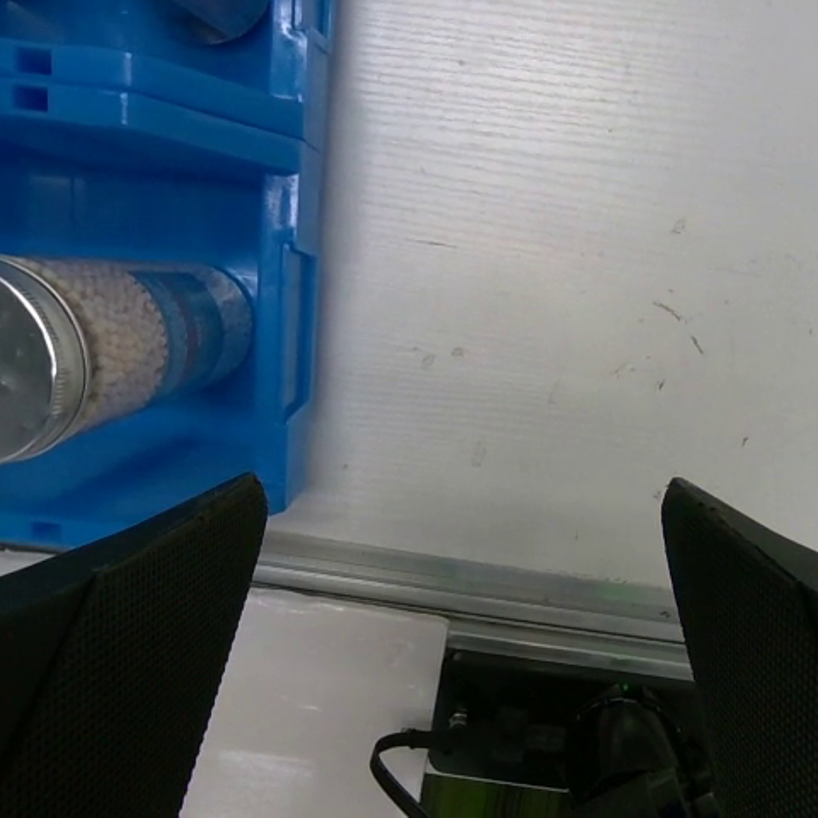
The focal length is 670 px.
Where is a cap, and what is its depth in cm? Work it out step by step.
Location: (14, 339)
Edges: (17, 259), (17, 459)
Size in the image = 459 - 259 = 200 px
Actual size: about 5.5 cm
Depth = focal length * actual size / size in the image = 670 * 5.5 / 200 = 18.4 cm
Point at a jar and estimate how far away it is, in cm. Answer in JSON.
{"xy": [58, 345], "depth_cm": 17.6}
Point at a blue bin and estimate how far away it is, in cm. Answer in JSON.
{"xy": [108, 135], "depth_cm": 21.8}
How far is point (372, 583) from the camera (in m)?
0.352
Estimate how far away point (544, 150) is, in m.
0.306
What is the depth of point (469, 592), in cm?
35.3
